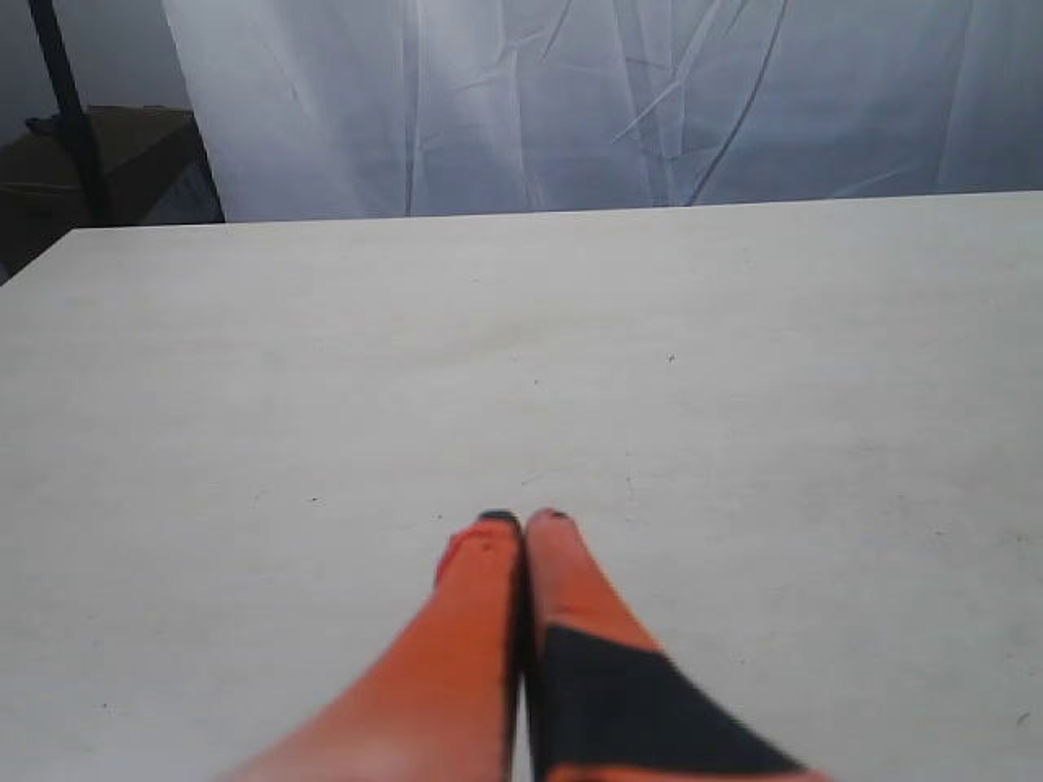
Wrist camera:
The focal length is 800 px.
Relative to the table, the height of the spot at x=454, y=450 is 0.0 cm.
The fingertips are 17.8 cm off the table.
